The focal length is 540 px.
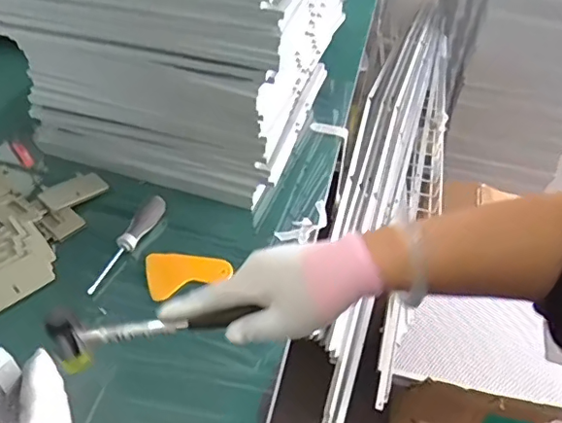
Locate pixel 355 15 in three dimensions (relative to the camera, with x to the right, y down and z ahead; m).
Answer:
(0.199, -0.521, 1.438)

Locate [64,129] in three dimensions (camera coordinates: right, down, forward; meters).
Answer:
(-0.302, -0.114, 0.757)

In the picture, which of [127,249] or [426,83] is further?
[426,83]

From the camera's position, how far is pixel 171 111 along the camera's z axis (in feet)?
2.237

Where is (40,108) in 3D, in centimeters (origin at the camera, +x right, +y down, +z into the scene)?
(-33.0, -14.1, 74.4)

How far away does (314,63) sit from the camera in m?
0.745

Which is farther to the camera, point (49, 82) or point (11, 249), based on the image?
point (49, 82)

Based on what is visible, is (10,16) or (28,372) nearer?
(28,372)

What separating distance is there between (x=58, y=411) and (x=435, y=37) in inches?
55.89

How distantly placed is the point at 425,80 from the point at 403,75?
11.0cm

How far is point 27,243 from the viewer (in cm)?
65.5

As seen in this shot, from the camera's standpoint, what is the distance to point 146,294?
2.105ft

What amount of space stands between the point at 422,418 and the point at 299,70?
715 millimetres

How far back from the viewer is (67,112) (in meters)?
0.737

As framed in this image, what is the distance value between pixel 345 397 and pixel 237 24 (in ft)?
1.727

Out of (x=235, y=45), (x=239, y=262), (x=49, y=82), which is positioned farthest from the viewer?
(x=239, y=262)

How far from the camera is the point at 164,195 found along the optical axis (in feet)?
2.588

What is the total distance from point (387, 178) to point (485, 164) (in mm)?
797

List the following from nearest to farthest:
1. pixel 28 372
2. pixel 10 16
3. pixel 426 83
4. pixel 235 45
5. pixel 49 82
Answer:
pixel 28 372, pixel 235 45, pixel 10 16, pixel 49 82, pixel 426 83

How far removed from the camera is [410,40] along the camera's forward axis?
1453 mm

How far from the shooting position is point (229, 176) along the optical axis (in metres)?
0.727

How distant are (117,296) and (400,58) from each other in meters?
0.993

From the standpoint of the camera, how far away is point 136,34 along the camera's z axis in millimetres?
589
